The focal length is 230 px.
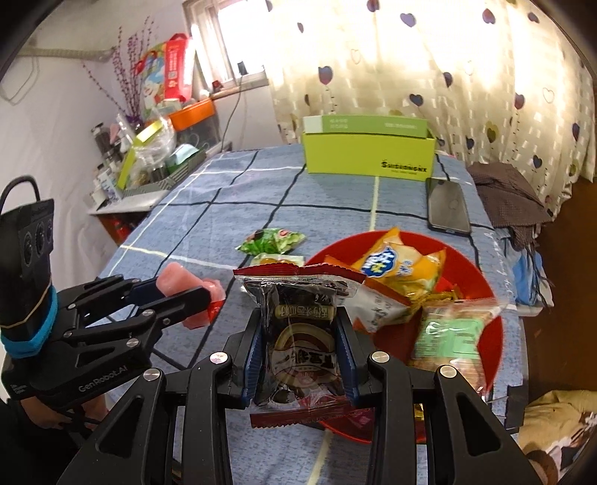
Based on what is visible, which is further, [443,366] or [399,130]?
[399,130]

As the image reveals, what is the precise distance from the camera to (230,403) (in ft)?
0.209

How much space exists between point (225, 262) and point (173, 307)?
0.672 feet

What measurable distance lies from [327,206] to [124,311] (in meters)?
0.397

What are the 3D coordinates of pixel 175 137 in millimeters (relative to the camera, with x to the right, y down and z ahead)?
(-433, -411, 649)

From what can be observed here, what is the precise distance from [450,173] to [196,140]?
0.876m

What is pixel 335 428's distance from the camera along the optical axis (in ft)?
0.443

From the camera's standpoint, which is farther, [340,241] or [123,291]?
[340,241]

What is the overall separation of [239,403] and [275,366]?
0.039 metres

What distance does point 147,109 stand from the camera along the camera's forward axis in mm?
647

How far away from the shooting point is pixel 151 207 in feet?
1.936

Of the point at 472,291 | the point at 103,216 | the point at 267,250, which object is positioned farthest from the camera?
the point at 103,216

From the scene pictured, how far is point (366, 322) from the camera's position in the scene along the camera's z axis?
6.74 inches

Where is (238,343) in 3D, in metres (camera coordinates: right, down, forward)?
(-0.025, 0.037, 0.088)

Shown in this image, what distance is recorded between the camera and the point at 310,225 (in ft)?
1.153

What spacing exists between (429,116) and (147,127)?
90.8 centimetres

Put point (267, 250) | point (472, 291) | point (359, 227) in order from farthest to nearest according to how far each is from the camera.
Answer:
point (359, 227), point (267, 250), point (472, 291)

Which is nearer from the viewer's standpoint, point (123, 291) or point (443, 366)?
point (443, 366)

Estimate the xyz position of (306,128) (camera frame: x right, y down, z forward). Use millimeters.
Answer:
(17, -252, 412)

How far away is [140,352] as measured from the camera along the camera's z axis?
8.9 centimetres

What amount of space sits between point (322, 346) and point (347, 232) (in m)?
0.244

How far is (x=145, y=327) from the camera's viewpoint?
0.106 metres

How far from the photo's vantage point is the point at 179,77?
0.585m
